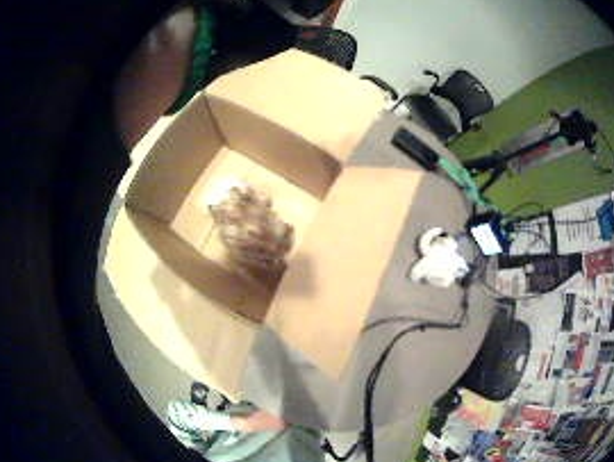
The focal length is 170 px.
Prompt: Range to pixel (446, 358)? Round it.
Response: 30 cm

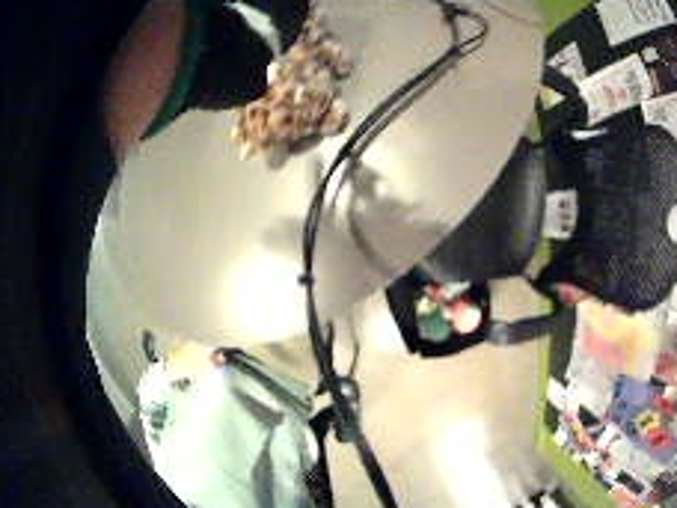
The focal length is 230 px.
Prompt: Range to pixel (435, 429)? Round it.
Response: 128 cm

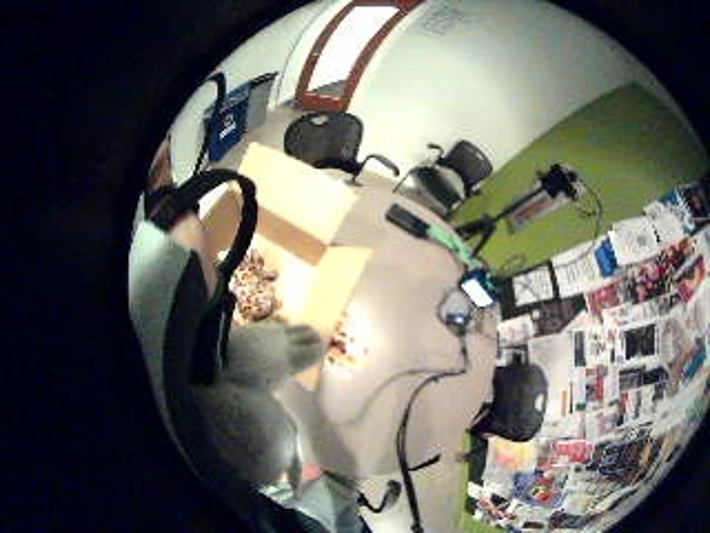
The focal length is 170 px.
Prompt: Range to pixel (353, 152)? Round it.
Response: 80 cm

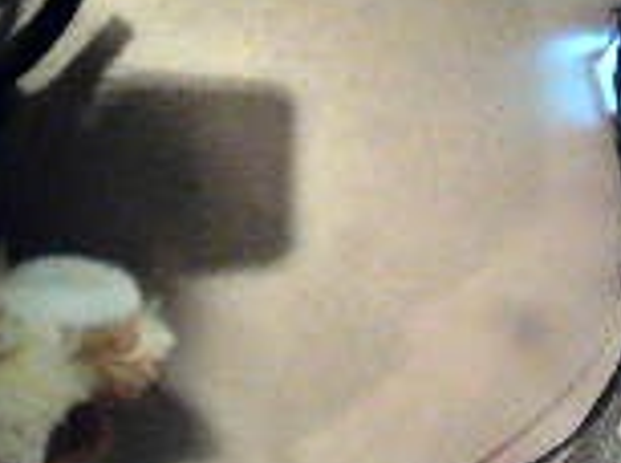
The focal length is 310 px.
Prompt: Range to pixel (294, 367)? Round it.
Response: 7 cm

